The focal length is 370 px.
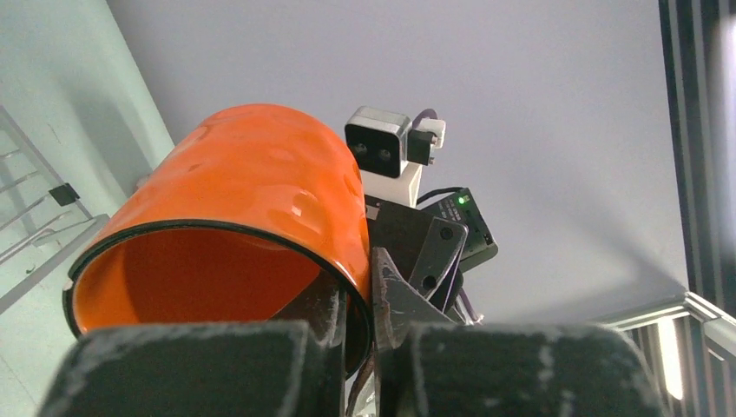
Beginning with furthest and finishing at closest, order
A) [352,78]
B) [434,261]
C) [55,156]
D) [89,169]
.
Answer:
[352,78] → [89,169] → [55,156] → [434,261]

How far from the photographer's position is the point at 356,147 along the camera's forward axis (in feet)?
0.85

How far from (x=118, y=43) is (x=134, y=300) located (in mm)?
690

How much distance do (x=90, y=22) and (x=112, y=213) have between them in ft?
1.05

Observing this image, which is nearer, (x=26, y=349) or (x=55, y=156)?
(x=26, y=349)

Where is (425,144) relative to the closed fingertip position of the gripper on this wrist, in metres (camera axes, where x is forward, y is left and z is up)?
(0.100, -0.039, 0.061)

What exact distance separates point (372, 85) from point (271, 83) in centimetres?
19.4

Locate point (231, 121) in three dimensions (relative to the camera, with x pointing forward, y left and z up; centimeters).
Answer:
(13.0, 4.9, 3.1)

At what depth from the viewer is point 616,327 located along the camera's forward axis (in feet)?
2.77

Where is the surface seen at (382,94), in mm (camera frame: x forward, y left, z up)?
(718, -24, 223)

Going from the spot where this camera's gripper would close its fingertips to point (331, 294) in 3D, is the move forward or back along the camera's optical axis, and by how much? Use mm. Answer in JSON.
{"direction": "back", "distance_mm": 57}

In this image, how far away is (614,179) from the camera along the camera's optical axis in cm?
76.9

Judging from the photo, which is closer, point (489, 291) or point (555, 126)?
point (555, 126)

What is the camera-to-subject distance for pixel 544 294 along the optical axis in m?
0.85

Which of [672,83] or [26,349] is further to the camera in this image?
[672,83]

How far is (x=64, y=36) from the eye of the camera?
20.57 inches

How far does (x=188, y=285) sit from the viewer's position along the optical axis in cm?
14.6

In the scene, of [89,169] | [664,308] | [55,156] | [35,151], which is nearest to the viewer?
[35,151]

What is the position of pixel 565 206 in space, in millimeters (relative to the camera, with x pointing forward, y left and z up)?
(787, -415, 8)

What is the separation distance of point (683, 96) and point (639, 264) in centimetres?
35.9

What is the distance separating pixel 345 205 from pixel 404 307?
45 mm

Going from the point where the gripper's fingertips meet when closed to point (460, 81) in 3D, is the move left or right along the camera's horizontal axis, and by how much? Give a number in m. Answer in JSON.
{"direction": "right", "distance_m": 0.175}

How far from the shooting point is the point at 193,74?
709 mm

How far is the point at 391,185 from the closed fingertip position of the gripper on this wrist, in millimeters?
124

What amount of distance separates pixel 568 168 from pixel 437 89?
12.42 inches

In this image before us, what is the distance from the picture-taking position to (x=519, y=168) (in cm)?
76.3

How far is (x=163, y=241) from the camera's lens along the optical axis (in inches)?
5.55
